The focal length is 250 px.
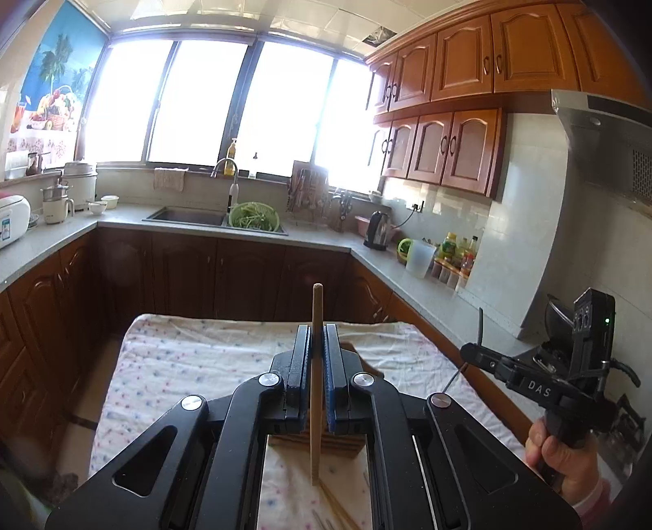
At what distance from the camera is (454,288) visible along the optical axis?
3.575ft

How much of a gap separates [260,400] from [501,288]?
3.536 feet

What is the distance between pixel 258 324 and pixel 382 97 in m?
1.682

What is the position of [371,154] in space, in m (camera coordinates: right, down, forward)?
(0.454, -0.882, 1.794)

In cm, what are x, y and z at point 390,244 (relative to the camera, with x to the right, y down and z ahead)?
(55.1, -16.7, 172.6)

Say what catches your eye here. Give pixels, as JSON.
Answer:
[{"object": "slim pale wooden chopstick", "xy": [316, 367]}]

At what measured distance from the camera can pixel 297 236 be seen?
1.403 m

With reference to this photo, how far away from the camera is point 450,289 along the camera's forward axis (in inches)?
42.83

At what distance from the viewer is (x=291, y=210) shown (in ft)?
5.399

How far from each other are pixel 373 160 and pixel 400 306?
4.173 ft

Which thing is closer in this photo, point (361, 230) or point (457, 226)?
point (457, 226)

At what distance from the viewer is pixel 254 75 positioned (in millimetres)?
1522

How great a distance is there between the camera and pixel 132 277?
1.123 m

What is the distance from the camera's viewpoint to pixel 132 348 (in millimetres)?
413

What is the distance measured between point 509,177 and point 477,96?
0.385 meters

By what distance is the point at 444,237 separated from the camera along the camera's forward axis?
1.406 m

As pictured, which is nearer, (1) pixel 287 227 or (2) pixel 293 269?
(2) pixel 293 269

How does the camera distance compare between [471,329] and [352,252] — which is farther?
[352,252]
